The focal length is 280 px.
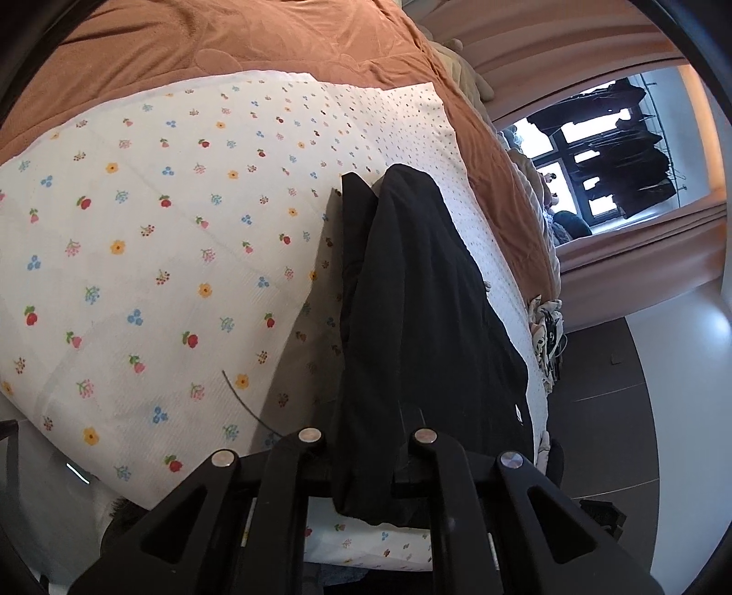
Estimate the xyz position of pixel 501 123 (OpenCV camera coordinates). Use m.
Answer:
(0.761, -1.027, 1.157)

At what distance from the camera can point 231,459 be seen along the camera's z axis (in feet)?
0.215

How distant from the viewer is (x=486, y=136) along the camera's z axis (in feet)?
2.244

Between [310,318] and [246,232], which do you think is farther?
[310,318]

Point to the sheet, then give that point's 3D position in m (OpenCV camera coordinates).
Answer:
(160, 274), at (-0.089, -0.016, 0.100)

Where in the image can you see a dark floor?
(603, 412)

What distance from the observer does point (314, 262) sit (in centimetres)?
18.1

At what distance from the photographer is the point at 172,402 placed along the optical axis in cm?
9.1

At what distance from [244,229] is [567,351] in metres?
2.408

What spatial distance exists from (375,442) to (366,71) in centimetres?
63.9

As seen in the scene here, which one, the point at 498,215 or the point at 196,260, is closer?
the point at 196,260

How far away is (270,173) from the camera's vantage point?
0.168 metres

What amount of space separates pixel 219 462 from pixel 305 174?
0.200 meters

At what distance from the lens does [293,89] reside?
215 mm

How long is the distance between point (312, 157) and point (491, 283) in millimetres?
506

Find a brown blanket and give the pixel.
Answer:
[228, 41]

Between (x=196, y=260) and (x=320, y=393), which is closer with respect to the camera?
(x=196, y=260)

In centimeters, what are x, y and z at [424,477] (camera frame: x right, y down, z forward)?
(1.7, 4.7, 6.7)

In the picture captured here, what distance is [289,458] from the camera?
69 mm

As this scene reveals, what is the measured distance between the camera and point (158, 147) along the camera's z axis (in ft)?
0.342
